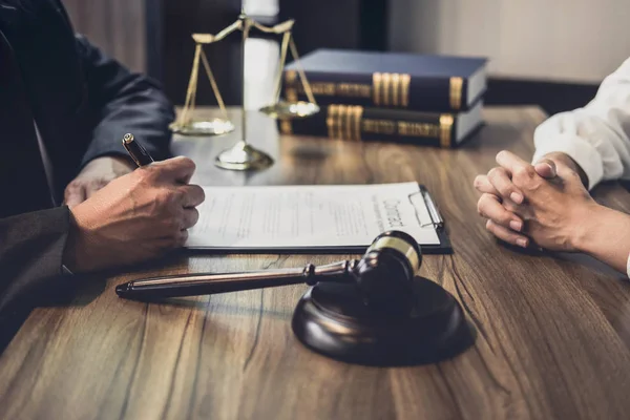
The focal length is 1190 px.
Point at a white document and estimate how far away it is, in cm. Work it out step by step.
Position in the image: (310, 216)
Endpoints: (190, 229), (427, 212)
Apparent size = sqrt((427 - 190)**2 + (229 - 212)**2) = 238 px
True size ~ 22.3 cm
Distance from the camera = focal length * true size / apparent size = 1190 * 22.3 / 238 = 111.5 cm
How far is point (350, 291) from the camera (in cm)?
90.1
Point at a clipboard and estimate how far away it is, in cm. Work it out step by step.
Position in the image: (318, 243)
Endpoints: (192, 228), (442, 217)
Apparent size = sqrt((442 - 192)**2 + (228 - 217)**2) = 250 px
True size ~ 22.8 cm
Distance from the camera = focal length * true size / apparent size = 1190 * 22.8 / 250 = 108.5 cm
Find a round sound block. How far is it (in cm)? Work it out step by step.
Position in the image: (382, 330)
Endpoints: (292, 321), (473, 332)
Apparent size = sqrt((473 - 292)**2 + (332 - 321)**2) = 181 px
True size ~ 13.3 cm
Distance from the camera = focal length * true size / apparent size = 1190 * 13.3 / 181 = 87.4 cm
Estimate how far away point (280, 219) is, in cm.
110.6
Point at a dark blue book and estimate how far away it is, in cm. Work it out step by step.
Position in the image: (387, 125)
Endpoints: (278, 123), (482, 125)
Apparent size = sqrt((482 - 278)**2 + (125 - 123)**2) = 204 px
True size ~ 24.3 cm
Distance from the camera = focal length * true size / apparent size = 1190 * 24.3 / 204 = 141.8 cm
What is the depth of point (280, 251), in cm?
104.2
